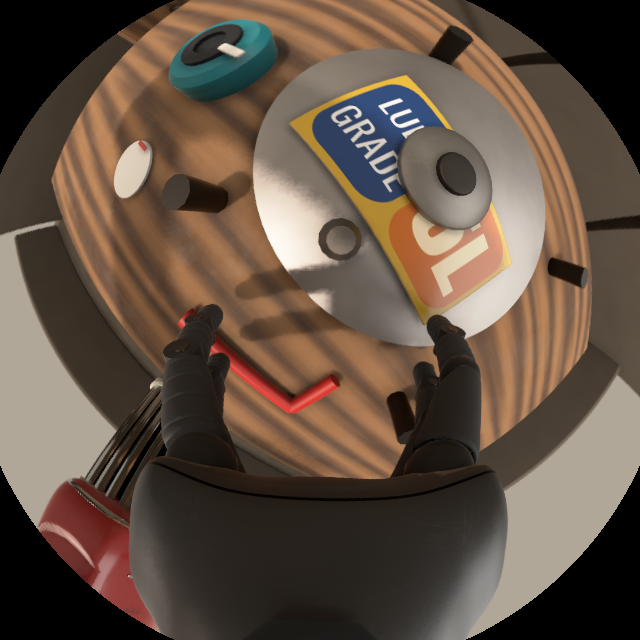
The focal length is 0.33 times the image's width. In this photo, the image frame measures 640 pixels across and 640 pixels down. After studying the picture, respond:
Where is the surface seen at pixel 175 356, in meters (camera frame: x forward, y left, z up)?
(0.067, 0.055, -0.014)

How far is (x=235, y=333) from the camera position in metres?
0.171

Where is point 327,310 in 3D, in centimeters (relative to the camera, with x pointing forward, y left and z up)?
(14.8, -0.5, 0.7)

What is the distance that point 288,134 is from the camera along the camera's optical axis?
0.326 ft

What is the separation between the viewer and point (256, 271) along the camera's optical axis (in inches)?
5.91

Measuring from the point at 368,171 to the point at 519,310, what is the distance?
20.3cm

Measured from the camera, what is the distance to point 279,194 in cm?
11.7

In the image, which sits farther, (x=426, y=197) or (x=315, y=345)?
(x=315, y=345)

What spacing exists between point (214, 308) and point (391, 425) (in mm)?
217

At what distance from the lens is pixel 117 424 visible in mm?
780

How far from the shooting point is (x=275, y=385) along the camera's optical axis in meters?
0.192

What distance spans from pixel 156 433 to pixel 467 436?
1.770 feet

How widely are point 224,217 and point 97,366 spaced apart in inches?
65.54

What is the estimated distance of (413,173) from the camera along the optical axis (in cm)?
9.6

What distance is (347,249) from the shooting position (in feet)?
0.360

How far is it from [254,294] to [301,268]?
1.80 inches

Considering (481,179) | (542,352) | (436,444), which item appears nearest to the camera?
(436,444)

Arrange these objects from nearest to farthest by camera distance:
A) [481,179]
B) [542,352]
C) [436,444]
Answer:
[436,444] → [481,179] → [542,352]

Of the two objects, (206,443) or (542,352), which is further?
(542,352)

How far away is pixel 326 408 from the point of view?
0.665 ft

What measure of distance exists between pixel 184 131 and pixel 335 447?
36.9 cm

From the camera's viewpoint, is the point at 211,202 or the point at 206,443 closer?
the point at 206,443

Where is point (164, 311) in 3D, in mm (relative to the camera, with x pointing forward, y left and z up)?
(166, 149, 8)
